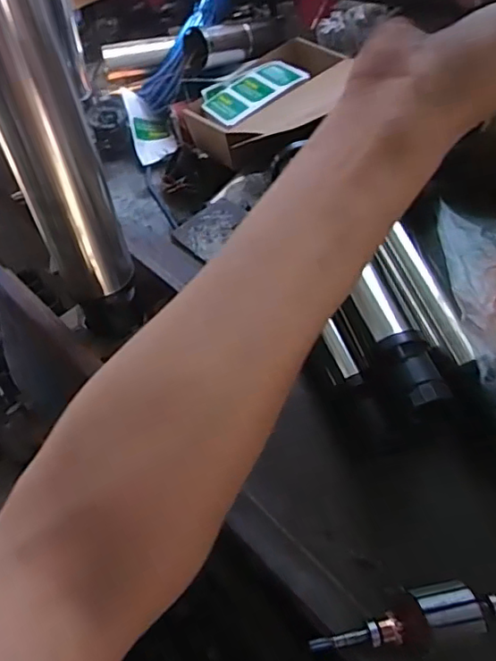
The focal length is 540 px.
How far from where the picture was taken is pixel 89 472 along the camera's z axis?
221 millimetres

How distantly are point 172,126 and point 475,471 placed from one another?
2.660 ft

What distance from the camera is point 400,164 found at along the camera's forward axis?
0.808ft

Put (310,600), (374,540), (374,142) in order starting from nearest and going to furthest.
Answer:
(374,142)
(310,600)
(374,540)

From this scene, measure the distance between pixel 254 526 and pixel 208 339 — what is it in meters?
0.417

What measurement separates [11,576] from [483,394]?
50.9 cm

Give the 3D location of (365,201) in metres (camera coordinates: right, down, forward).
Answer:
(0.051, -0.057, 0.245)

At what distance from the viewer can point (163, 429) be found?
0.222 m

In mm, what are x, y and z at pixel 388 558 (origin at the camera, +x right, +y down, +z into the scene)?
(144, 237, 563)

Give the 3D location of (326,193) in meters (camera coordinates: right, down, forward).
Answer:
(0.035, -0.061, 0.249)

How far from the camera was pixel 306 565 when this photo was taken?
54.4 cm

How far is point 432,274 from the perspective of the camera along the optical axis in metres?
0.692

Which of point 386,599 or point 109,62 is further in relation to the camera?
point 109,62

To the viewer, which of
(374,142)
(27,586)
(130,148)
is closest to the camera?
(27,586)

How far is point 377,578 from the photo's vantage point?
0.548 m

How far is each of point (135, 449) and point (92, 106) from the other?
0.984 m

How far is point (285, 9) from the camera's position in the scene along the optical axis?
1.158 metres

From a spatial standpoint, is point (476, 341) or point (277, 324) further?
point (476, 341)

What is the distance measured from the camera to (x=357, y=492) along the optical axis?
2.053 ft

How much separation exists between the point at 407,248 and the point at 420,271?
36 millimetres

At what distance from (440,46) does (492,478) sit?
499 mm

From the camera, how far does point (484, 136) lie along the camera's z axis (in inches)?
26.76

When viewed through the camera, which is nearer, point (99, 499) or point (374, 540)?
point (99, 499)
